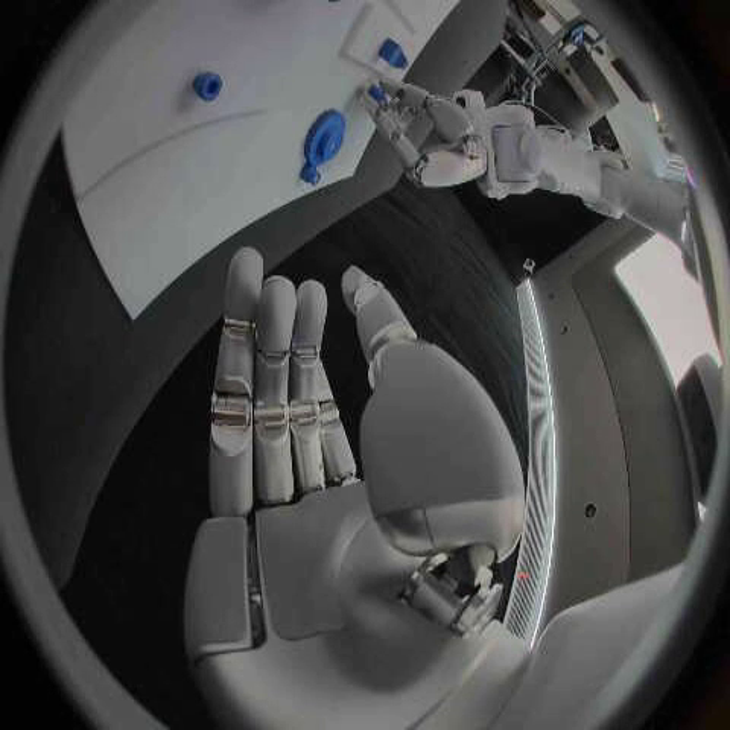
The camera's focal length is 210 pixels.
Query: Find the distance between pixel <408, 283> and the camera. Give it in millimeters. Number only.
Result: 1092
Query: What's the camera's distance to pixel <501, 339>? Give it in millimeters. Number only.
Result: 1551
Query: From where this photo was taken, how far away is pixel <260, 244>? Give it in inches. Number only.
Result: 10.4
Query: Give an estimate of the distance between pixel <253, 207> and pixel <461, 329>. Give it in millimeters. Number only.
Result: 1294
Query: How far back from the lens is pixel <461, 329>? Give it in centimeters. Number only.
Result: 122.4
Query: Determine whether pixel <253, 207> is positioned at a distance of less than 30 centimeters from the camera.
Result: Yes.
